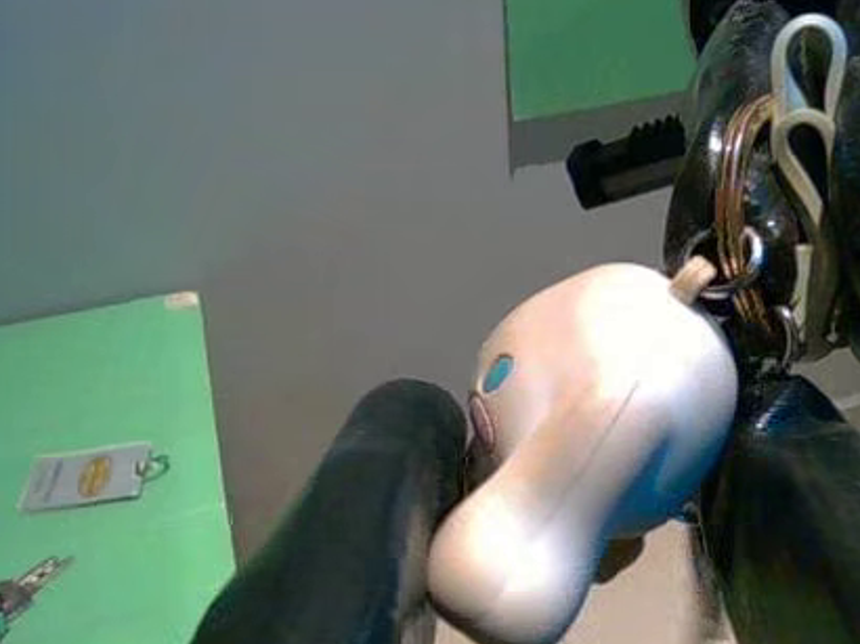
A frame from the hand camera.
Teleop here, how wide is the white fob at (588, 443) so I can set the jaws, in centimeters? The white fob at (588, 443): about 2.5 cm.
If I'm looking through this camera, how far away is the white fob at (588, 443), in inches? 3.1 in.
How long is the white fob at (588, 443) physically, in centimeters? 3.7 cm.
